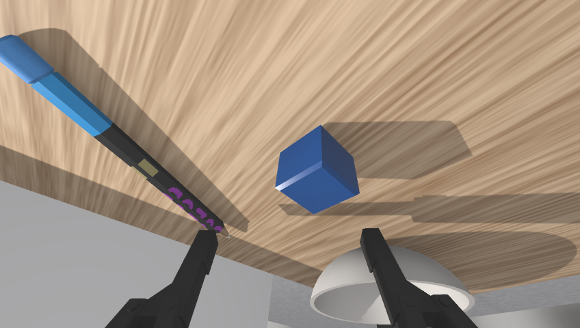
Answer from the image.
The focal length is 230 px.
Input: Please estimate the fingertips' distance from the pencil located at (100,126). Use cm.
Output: 10.5
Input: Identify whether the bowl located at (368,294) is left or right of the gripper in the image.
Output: right
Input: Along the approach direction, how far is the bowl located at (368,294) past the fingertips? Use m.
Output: 0.022
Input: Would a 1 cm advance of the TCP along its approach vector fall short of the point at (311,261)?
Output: yes
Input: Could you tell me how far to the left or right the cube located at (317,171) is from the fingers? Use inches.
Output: right 0.4
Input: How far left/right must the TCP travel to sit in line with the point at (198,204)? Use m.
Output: left 0.055
